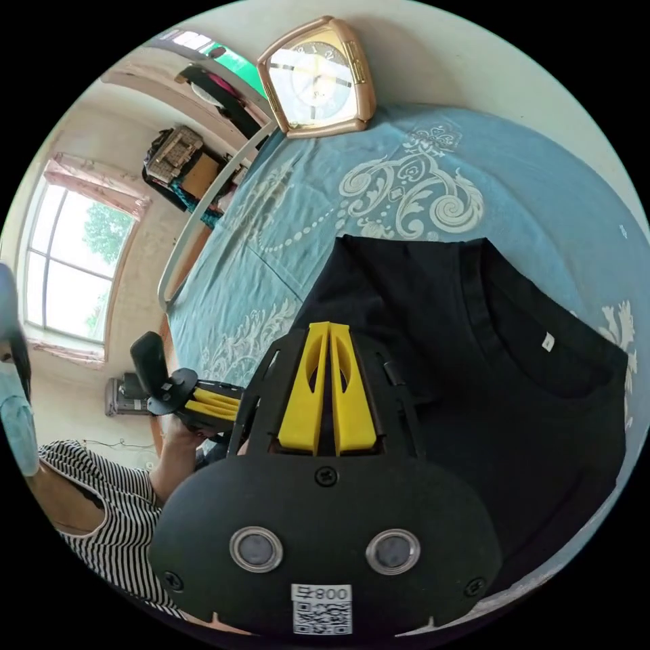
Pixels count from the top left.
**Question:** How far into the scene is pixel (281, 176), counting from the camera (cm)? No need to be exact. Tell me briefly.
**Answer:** 46 cm.

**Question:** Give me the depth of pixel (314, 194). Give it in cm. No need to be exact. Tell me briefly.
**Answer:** 36 cm from the camera.

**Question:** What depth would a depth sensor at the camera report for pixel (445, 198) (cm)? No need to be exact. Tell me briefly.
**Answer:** I'd estimate 21 cm.

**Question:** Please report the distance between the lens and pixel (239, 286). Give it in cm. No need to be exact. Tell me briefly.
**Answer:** I'd estimate 43 cm.

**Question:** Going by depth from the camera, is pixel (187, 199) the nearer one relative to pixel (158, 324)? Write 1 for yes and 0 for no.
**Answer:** 1

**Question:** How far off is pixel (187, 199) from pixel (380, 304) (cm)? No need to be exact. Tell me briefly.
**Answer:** Around 249 cm.

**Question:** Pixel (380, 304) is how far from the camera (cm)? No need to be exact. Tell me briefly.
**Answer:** 23 cm from the camera.

